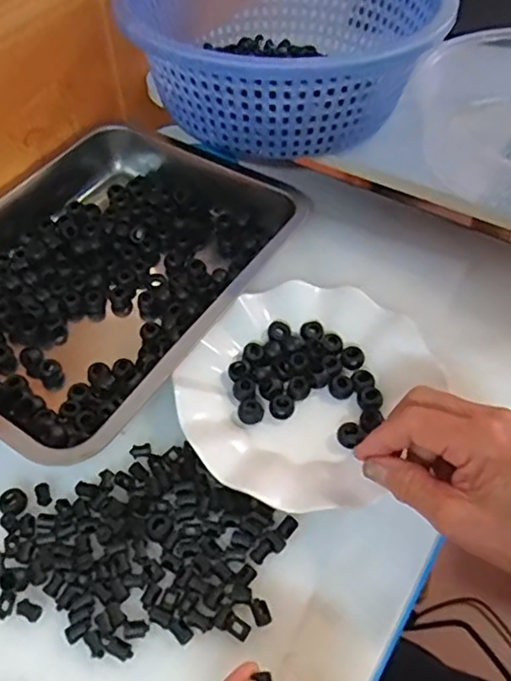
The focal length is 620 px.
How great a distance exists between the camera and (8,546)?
1.267ft

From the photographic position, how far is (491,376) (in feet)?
1.572

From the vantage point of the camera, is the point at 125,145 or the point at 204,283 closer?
the point at 204,283

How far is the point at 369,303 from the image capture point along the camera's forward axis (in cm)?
48.8

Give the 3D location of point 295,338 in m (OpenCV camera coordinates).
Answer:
(0.030, -0.002, 0.472)

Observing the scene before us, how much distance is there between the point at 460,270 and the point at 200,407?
0.874ft

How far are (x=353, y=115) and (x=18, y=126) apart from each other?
0.286 m

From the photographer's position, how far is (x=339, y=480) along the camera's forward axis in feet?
1.317

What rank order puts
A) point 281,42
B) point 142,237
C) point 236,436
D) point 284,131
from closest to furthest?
point 236,436
point 284,131
point 142,237
point 281,42

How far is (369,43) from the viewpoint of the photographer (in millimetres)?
624

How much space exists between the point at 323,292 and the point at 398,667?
10.83 inches

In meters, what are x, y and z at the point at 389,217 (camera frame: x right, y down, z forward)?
(0.129, -0.118, 0.597)

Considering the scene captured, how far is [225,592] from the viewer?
0.370m

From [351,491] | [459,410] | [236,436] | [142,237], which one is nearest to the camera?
[459,410]

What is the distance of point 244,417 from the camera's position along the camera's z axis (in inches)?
17.21

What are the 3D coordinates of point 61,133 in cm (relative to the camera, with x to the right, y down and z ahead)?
(-18.3, -19.6, 57.5)

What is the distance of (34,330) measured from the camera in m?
0.482

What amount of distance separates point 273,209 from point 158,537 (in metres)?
0.298

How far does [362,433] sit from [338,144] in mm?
246

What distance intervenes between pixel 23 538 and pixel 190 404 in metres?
0.138

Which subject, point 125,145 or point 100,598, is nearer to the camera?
point 100,598

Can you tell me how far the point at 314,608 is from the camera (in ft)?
1.245
